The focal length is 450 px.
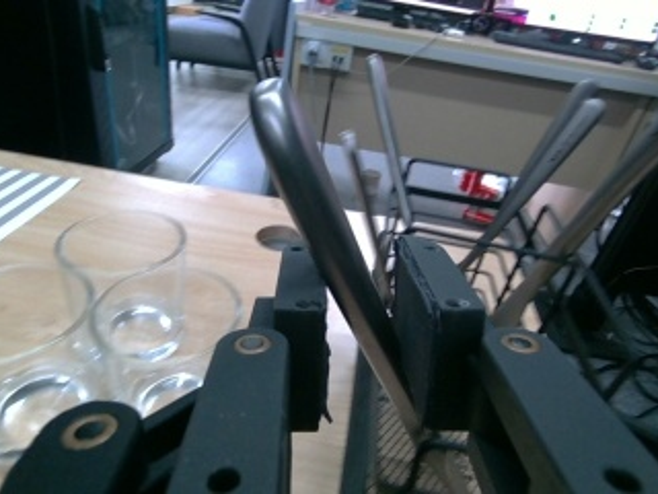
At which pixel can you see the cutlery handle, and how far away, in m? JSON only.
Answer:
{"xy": [321, 221], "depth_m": 0.076}

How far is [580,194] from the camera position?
1718 millimetres

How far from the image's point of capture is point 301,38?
4.802ft

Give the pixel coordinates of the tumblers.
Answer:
(75,318)

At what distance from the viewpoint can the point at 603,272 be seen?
1.33 m

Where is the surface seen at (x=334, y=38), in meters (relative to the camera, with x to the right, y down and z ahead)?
(0.016, -0.682, 1.454)

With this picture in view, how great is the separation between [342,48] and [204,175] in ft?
2.96

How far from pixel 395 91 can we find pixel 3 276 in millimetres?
1459

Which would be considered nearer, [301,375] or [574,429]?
[574,429]

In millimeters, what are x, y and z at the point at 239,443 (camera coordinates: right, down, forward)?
(-10, 23, 51)

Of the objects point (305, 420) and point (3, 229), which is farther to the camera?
point (3, 229)

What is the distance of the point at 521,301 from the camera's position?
0.21 metres

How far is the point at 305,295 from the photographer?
79 millimetres

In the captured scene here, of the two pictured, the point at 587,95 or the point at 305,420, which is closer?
the point at 305,420

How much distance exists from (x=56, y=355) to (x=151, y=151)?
188.8 centimetres

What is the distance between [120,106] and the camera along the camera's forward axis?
1615 millimetres

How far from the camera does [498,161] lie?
5.351ft

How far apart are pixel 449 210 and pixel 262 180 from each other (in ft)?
2.88

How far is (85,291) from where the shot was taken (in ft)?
0.76
